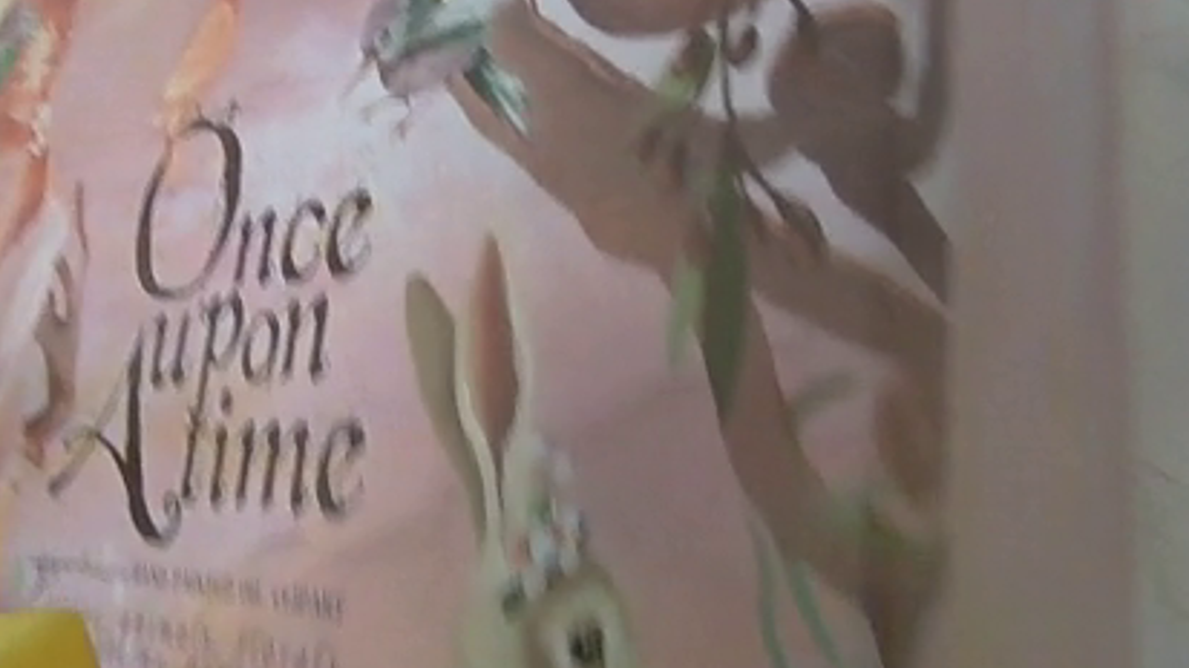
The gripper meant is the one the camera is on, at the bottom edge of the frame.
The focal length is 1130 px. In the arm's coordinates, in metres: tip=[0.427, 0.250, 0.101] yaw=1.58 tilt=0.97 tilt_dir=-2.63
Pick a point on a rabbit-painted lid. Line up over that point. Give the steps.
Rabbit-painted lid: pixel (519, 352)
Going straight down, the gripper lands at: (686, 663)
Gap right in the image ~ -0.020 m
Gap up in the image ~ 0.030 m
Image right, in the arm's axes = (cos(yaw), sin(yaw)) = (cos(1.58), sin(1.58)) = (-0.009, 1.000)
Image up, in the arm's axes = (-sin(yaw), cos(yaw)) = (-1.000, -0.009)
Move = gap right * image right + gap up * image up = -0.020 * (-0.009, 1.000) + 0.030 * (-1.000, -0.009) = (-0.030, -0.020) m
Target = tip + move = (0.427, 0.250) + (-0.030, -0.020) = (0.397, 0.230) m
Length of the move = sqrt((-0.030)**2 + (-0.020)**2) = 0.036 m
Already lined up (within 0.02 m)? 0.036 >= 0.02, so no
